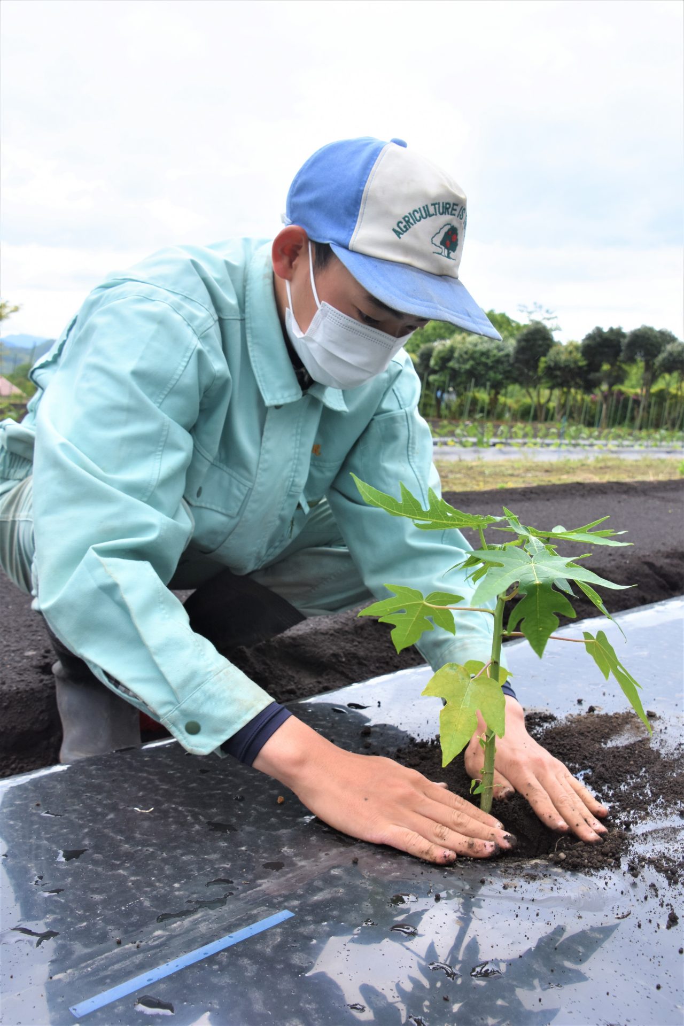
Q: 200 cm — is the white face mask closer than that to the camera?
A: yes
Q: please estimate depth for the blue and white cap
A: ~97 cm
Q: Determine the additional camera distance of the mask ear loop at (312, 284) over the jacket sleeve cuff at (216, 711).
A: ~16 cm
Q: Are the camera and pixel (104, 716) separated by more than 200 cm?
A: no
